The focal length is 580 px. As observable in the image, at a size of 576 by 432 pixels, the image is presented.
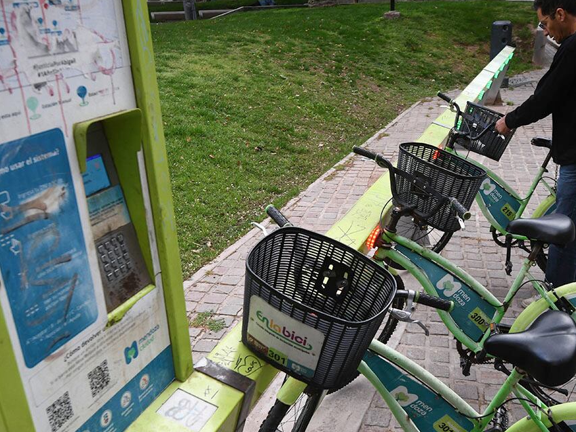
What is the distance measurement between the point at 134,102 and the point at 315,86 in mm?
9505

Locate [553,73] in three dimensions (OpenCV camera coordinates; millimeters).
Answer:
(1636, -880, 3446)

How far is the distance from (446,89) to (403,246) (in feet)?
32.7

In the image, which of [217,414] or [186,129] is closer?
[217,414]

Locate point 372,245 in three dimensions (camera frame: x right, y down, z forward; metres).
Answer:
(0.52, 0.18, 3.52)

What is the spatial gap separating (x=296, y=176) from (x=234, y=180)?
0.86m

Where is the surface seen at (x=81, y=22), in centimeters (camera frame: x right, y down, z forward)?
(-57, -53, 167)

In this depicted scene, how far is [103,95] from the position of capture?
1.79 metres

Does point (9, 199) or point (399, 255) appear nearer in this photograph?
point (9, 199)

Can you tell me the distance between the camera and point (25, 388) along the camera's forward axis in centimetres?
167

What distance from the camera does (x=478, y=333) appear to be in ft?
10.8

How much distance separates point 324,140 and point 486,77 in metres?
2.59

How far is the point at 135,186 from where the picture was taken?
1.98 metres

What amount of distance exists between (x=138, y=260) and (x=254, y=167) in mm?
5213

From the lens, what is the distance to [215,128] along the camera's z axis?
8.09 m

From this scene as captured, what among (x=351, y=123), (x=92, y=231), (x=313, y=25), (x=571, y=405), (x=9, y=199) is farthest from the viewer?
(x=313, y=25)

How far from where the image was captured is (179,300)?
2.21 metres

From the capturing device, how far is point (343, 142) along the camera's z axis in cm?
866

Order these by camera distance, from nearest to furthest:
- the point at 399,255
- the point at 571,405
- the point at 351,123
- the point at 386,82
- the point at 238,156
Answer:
1. the point at 571,405
2. the point at 399,255
3. the point at 238,156
4. the point at 351,123
5. the point at 386,82

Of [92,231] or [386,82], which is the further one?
[386,82]

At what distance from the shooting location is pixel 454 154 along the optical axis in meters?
3.64

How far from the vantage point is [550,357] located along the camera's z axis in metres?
1.89

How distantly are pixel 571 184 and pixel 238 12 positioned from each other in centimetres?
2166
